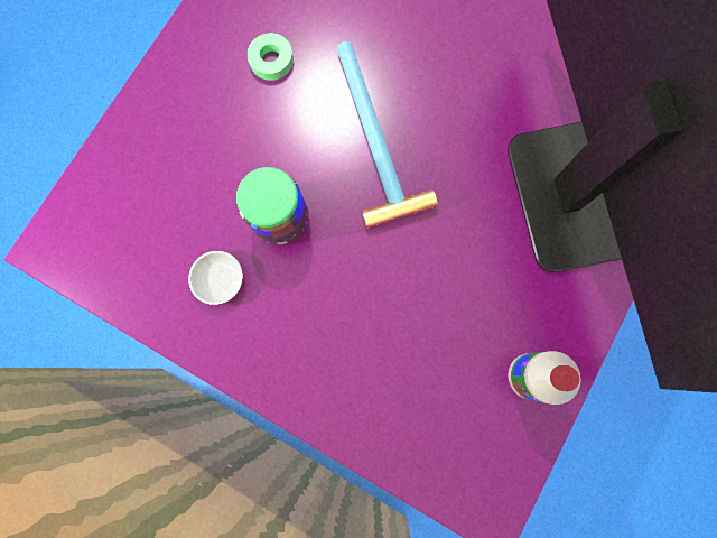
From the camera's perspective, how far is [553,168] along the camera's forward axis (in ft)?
2.63

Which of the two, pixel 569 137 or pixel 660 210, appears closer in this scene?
pixel 660 210

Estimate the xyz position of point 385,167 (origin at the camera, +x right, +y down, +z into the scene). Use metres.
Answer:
(0.041, -0.152, 0.794)

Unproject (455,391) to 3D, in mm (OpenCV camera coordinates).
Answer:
(138, 175, 756)

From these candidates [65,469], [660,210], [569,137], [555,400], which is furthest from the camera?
[569,137]

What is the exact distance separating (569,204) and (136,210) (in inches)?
25.57

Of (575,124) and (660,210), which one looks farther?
(575,124)

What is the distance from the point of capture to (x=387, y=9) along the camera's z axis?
872 mm

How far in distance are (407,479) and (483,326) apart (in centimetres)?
23.9

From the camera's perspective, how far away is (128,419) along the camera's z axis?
3.477 feet

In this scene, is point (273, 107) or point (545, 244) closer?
point (545, 244)

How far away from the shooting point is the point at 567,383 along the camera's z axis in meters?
0.61

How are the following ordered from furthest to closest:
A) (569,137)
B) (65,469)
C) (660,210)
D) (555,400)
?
(569,137) → (65,469) → (555,400) → (660,210)

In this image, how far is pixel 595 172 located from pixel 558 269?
16.3cm

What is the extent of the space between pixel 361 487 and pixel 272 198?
1.16m

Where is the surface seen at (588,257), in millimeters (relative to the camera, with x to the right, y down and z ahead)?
(336, -17, 775)

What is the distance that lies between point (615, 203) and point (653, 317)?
0.15 meters

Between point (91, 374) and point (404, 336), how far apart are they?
0.82 m

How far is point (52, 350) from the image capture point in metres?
1.69

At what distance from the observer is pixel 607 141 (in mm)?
621

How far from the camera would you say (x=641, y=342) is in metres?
1.64

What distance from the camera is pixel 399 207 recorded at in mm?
781

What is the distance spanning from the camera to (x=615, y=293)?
77.4cm
